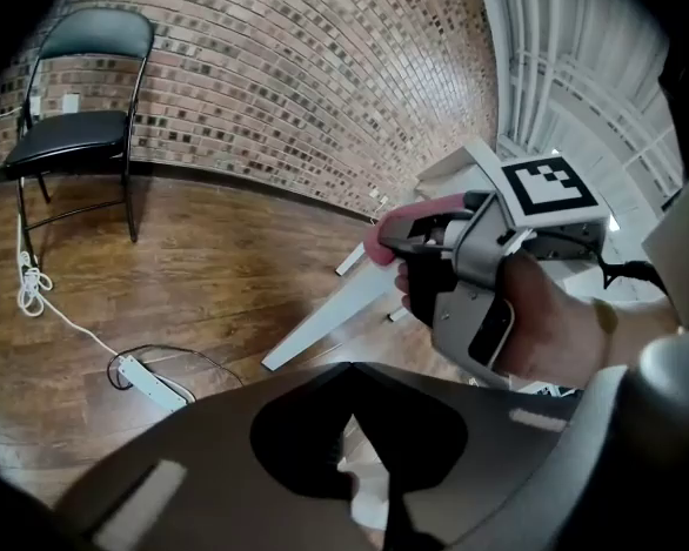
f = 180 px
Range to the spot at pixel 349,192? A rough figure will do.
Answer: The spot at pixel 349,192 appears at a camera distance of 1.65 metres.
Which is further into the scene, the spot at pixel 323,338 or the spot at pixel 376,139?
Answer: For the spot at pixel 323,338 versus the spot at pixel 376,139, the deeper object is the spot at pixel 376,139.
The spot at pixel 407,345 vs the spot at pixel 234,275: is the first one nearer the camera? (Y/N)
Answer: N
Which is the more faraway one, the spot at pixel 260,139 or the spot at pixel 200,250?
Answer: Depth comparison of the spot at pixel 260,139 and the spot at pixel 200,250: the farther is the spot at pixel 260,139.
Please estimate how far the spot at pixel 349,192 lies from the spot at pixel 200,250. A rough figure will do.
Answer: The real-world distance between the spot at pixel 349,192 and the spot at pixel 200,250 is approximately 1.40 metres.
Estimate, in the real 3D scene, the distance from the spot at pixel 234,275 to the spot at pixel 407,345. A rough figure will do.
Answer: The direct distance between the spot at pixel 234,275 and the spot at pixel 407,345 works out to 1.12 metres.
